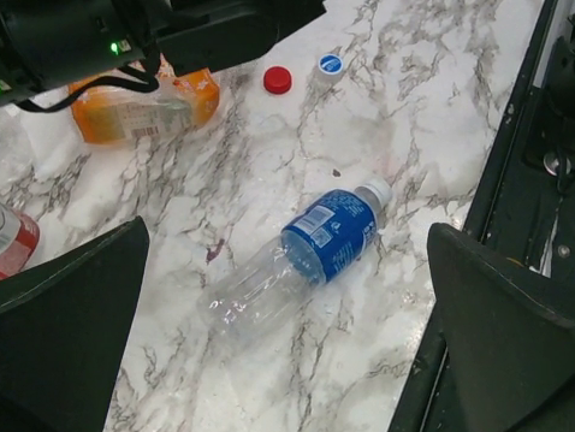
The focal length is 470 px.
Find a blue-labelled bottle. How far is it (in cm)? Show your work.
Position in the image: (332, 234)
Edges: (214, 329), (390, 189)
Apparent size = √((390 − 214)² + (329 − 189)²) = 225 px
Actual size ≈ 21.0 cm
Distance = focal length × actual size / apparent size = 470 × 21.0 / 225 = 43.9 cm
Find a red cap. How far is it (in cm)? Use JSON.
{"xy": [276, 77], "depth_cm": 53.5}
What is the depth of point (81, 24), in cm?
20.3
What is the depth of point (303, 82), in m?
0.546
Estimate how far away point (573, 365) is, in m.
0.069
